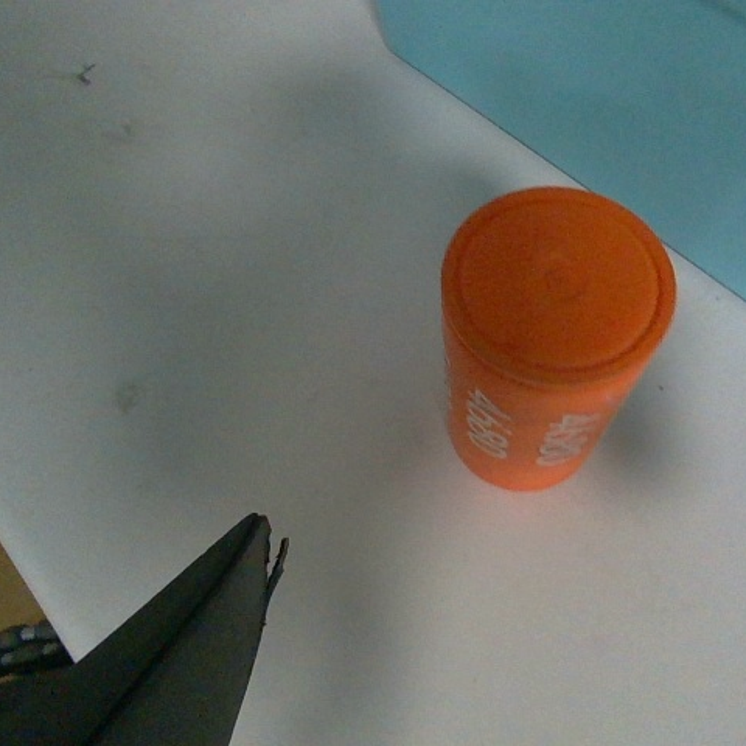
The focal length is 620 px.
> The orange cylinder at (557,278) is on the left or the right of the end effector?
Easy: right.
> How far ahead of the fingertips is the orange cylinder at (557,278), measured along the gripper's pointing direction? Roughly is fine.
4 cm more.
